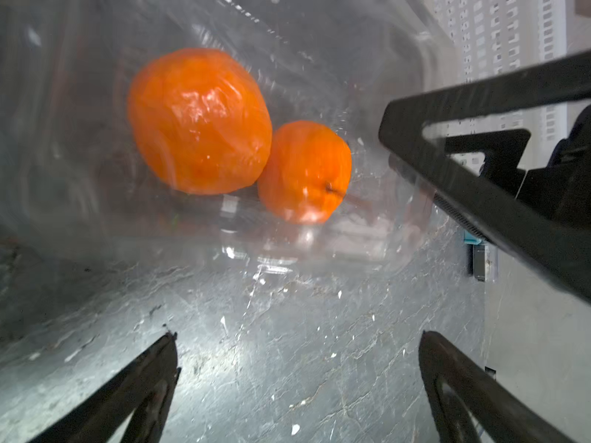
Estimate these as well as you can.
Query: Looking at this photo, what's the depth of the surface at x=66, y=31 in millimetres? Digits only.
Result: 105
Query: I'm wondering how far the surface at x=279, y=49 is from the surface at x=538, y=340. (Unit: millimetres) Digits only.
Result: 652
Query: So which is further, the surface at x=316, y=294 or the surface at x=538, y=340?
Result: surface at x=538, y=340
